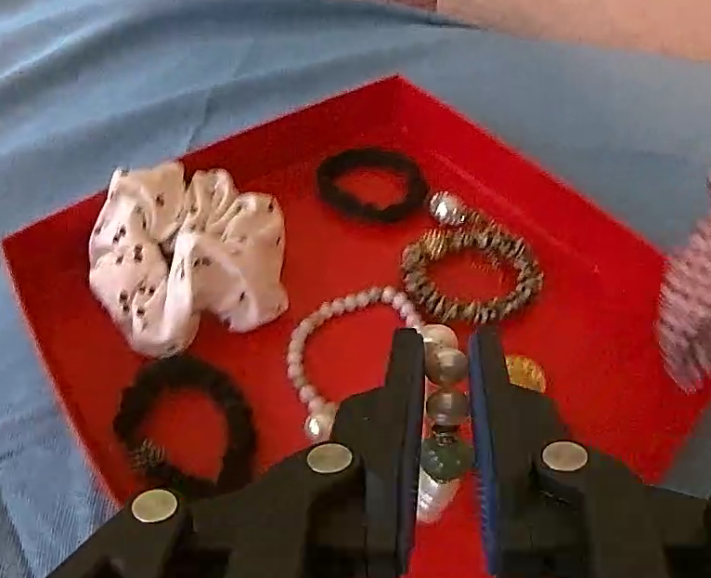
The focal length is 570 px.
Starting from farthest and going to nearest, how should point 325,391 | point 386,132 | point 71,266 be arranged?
point 386,132
point 71,266
point 325,391

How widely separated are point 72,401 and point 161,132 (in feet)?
0.582

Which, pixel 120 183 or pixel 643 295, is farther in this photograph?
pixel 643 295

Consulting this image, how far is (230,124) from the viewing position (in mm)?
328

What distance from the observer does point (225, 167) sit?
272mm

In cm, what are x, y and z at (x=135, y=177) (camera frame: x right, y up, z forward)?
(-9.3, 4.3, 22.4)

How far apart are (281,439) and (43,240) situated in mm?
134

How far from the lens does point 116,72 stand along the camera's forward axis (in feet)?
1.135

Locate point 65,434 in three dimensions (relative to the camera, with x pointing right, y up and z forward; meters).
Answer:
(-0.115, -0.060, 0.200)

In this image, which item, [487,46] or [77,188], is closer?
[77,188]

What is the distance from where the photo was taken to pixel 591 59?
42.6 centimetres

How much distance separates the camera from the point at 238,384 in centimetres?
22.0

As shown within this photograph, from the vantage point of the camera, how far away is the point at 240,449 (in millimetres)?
198

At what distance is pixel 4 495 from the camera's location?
0.588ft

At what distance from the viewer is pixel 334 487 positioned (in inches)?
3.21

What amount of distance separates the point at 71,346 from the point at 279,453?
0.328 feet
